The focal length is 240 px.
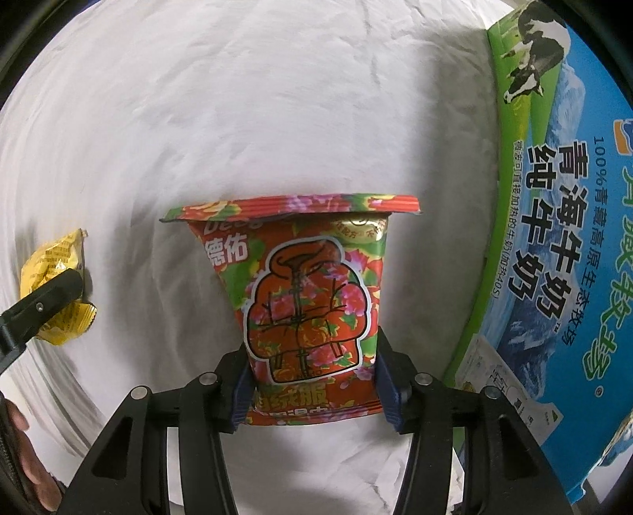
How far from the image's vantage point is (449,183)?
0.113 metres

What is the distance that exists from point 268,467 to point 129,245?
0.749 feet

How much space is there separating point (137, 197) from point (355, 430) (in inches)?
8.80

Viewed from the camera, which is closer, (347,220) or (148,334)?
(347,220)

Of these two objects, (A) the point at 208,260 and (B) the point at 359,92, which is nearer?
(B) the point at 359,92

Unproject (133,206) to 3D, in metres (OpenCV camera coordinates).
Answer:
(-0.109, -0.037, 0.115)

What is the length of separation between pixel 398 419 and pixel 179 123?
0.167m

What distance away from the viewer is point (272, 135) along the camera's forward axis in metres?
0.107

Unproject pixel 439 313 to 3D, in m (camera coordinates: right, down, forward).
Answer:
(0.076, 0.027, 0.134)

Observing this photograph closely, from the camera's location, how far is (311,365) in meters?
0.088

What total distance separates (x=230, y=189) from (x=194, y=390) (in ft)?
0.308

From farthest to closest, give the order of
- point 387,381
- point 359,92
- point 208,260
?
point 208,260 → point 359,92 → point 387,381

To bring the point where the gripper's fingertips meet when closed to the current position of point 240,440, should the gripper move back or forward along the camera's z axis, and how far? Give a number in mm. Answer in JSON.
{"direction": "forward", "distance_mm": 35}

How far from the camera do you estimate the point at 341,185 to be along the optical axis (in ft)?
0.375

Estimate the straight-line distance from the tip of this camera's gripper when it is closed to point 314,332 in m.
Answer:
0.046

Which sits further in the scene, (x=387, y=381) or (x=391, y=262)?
(x=391, y=262)

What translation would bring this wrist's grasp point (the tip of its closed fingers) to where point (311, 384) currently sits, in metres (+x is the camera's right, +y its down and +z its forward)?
(-0.002, 0.009, -0.039)

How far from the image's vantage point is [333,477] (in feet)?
0.611

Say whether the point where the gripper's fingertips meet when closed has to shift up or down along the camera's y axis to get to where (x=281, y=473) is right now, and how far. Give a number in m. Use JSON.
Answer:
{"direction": "down", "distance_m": 0.170}

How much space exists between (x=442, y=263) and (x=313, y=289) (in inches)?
3.36

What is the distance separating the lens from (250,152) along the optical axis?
0.359 feet

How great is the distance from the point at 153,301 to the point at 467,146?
21.3cm

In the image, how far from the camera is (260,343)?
85 mm

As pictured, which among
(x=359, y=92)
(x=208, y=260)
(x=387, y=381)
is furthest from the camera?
(x=208, y=260)

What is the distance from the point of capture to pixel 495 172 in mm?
110

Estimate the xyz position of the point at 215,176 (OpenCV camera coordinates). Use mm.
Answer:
(-52, -48, 113)

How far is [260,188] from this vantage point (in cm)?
11.5
